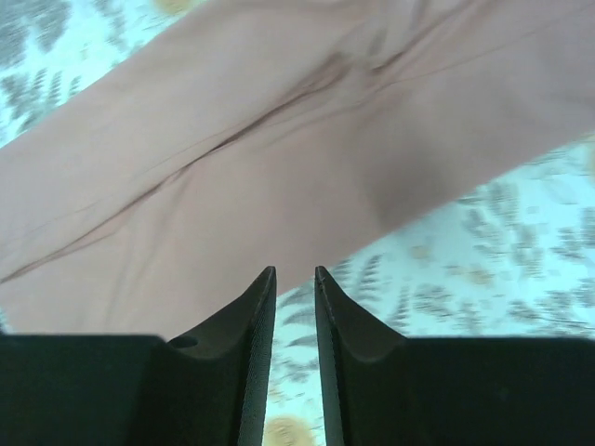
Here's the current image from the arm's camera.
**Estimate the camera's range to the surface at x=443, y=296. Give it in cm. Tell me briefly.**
Roughly 24.9 centimeters.

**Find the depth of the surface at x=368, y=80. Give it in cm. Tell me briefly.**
It's about 23.7 centimeters away.

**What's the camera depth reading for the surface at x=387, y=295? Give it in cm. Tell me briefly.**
I'd estimate 25.9 centimeters.

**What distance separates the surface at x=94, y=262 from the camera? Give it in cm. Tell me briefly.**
About 32.6 centimeters from the camera.

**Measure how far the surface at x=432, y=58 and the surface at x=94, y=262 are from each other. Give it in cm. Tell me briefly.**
Around 31.8 centimeters, point to point.

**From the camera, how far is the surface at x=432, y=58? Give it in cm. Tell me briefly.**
About 23.0 centimeters.

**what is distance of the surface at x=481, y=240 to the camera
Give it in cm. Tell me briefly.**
Its depth is about 23.8 centimeters.

